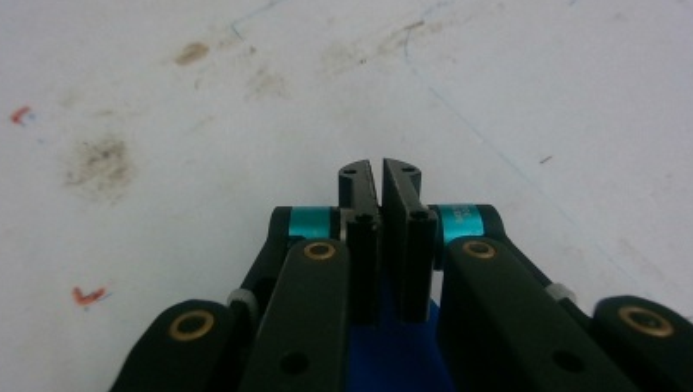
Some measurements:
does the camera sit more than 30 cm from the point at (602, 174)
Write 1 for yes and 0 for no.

0

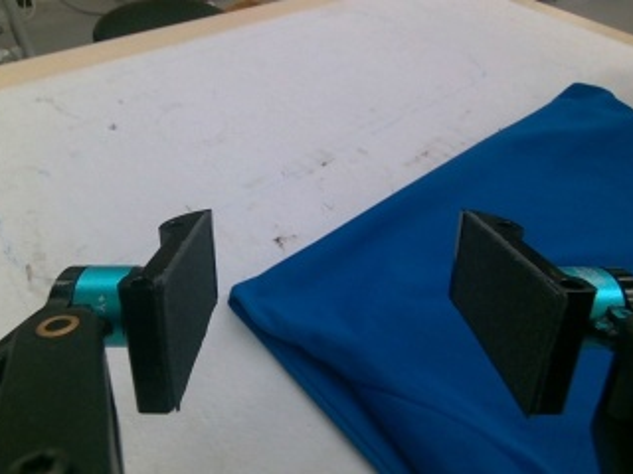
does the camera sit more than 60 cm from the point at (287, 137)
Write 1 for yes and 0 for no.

0

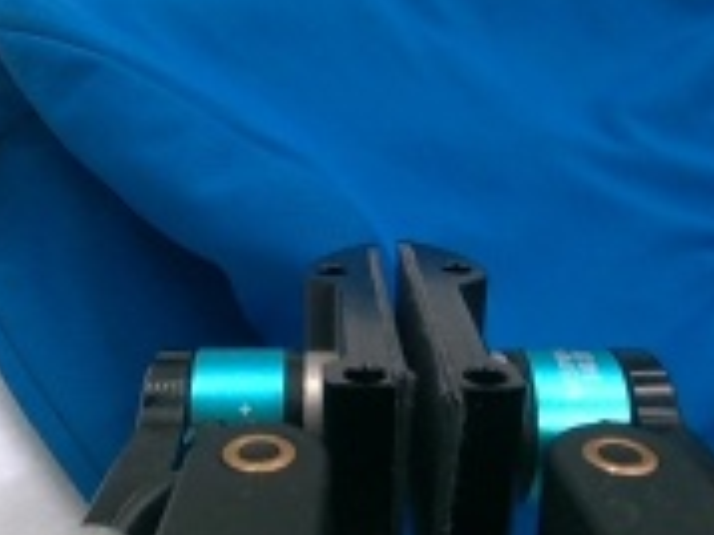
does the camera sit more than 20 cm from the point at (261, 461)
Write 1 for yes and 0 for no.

0

